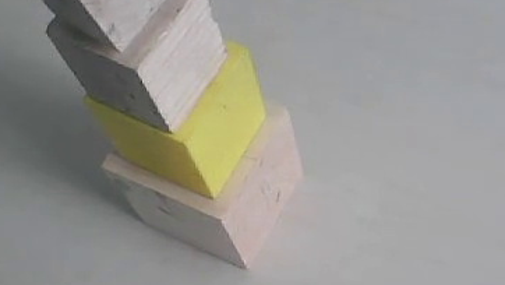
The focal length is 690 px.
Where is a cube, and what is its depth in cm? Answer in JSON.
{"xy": [230, 225], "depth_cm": 38.7}
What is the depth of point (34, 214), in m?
0.48
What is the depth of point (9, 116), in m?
0.51
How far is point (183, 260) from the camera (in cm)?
45.0
